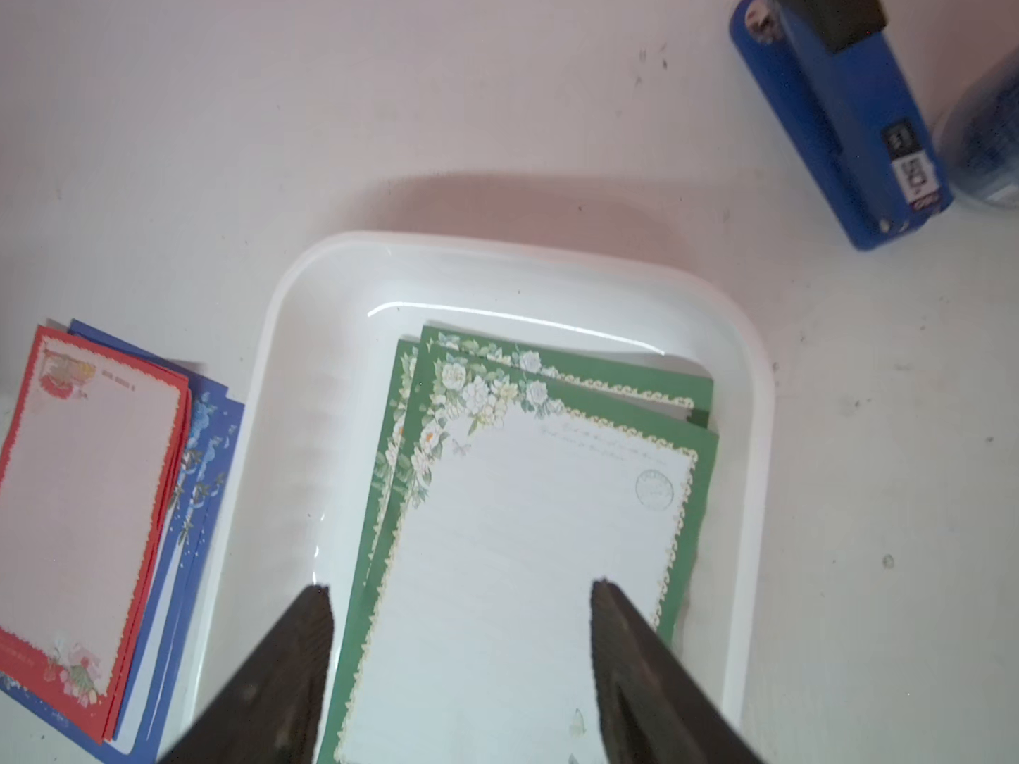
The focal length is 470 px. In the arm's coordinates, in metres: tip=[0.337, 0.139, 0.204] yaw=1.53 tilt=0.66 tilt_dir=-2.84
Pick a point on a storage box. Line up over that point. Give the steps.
Storage box: at (280, 371)
Going straight down, the gripper lands at: (548, 483)
Offset right in the picture: about -0.148 m
Offset up in the picture: about 0.059 m
Picture right, in the arm's axes = (cos(yaw), sin(yaw)) = (cos(1.53), sin(1.53)) = (0.041, 0.999)
Picture up, in the arm's axes = (-sin(yaw), cos(yaw)) = (-0.999, 0.041)
Move = offset right * picture right + offset up * picture up = -0.148 * (0.041, 0.999) + 0.059 * (-0.999, 0.041) = (-0.065, -0.145) m
Target = tip + move = (0.337, 0.139) + (-0.065, -0.145) = (0.272, -0.006) m
Distance to move = sqrt((-0.065)^2 + (-0.145)^2) = 0.159 m
Lined up to begin with (within 0.02 m)? 0.159 >= 0.02, so no
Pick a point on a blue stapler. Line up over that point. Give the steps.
Blue stapler: at (836, 110)
Going straight down, the gripper lands at: (548, 483)
Offset right in the picture: about 0.151 m
Offset up in the picture: about 0.182 m
Picture right, in the arm's axes = (cos(yaw), sin(yaw)) = (cos(1.53), sin(1.53)) = (0.041, 0.999)
Picture up, in the arm's axes = (-sin(yaw), cos(yaw)) = (-0.999, 0.041)
Move = offset right * picture right + offset up * picture up = 0.151 * (0.041, 0.999) + 0.182 * (-0.999, 0.041) = (-0.176, 0.158) m
Target = tip + move = (0.337, 0.139) + (-0.176, 0.158) = (0.161, 0.297) m
Distance to move = sqrt((-0.176)^2 + 0.158^2) = 0.237 m
Lined up to begin with (within 0.02 m)? 0.237 >= 0.02, so no
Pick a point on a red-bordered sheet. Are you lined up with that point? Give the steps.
Red-bordered sheet: at (72, 498)
Going straight down, the gripper lands at: (548, 483)
Offset right in the picture: about -0.375 m
Offset up in the picture: about -0.027 m
Picture right, in the arm's axes = (cos(yaw), sin(yaw)) = (cos(1.53), sin(1.53)) = (0.041, 0.999)
Picture up, in the arm's axes = (-sin(yaw), cos(yaw)) = (-0.999, 0.041)
Move = offset right * picture right + offset up * picture up = -0.375 * (0.041, 0.999) + (-0.027) * (-0.999, 0.041) = (0.012, -0.376) m
Target = tip + move = (0.337, 0.139) + (0.012, -0.376) = (0.349, -0.237) m
Distance to move = sqrt(0.012^2 + (-0.376)^2) = 0.376 m
Lined up (within 0.02 m)? 0.376 >= 0.02, so no
